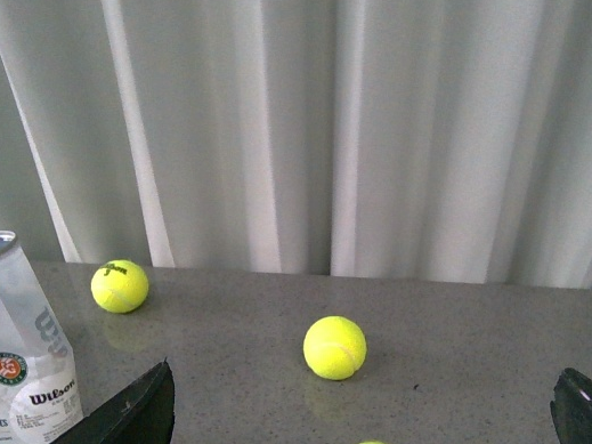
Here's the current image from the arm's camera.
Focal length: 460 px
The gap between the jaw tips and the can seen at (10, 362) is about 287 mm.
